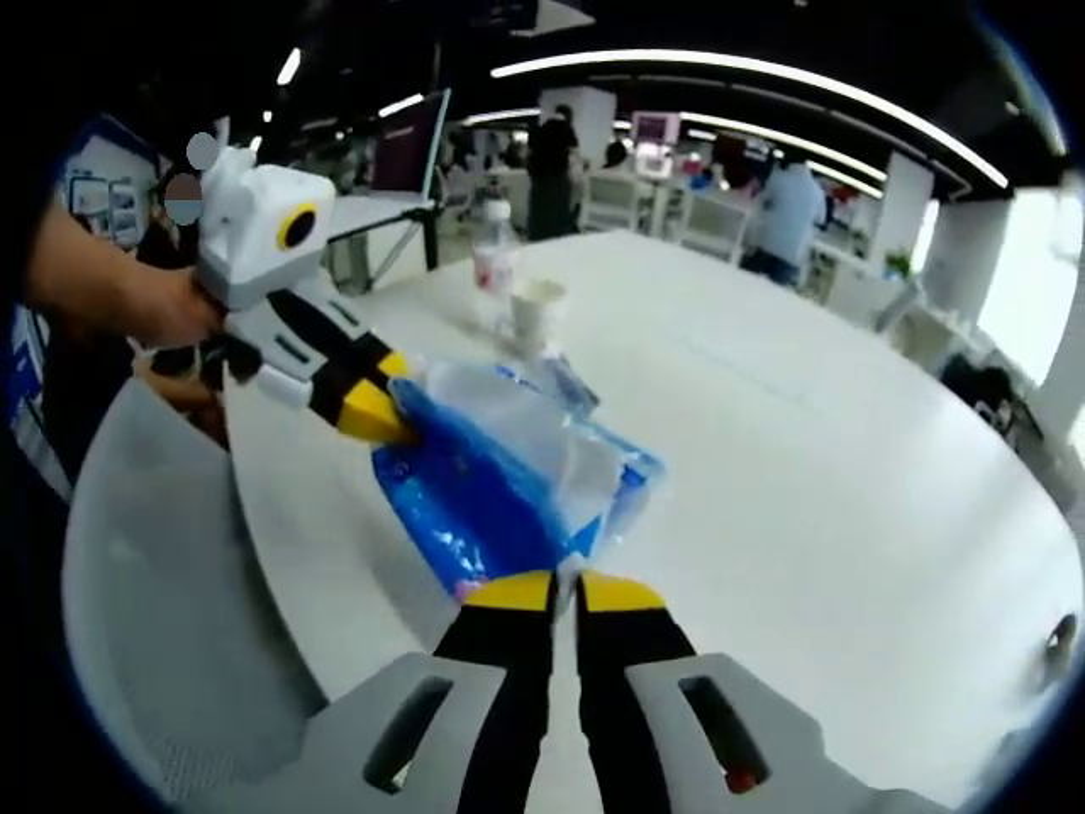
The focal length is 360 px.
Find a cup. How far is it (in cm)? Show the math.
Pixel: (536, 331)
Endpoints: (512, 317), (561, 317)
Size in the image = 561 − 512 = 49 px
True size ≈ 5.7 cm
Distance from the camera = focal length × true size ÷ size in the image = 360 × 5.7 ÷ 49 = 41.9 cm
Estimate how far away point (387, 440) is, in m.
0.169
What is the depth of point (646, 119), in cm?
254.4
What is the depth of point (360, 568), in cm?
22.1
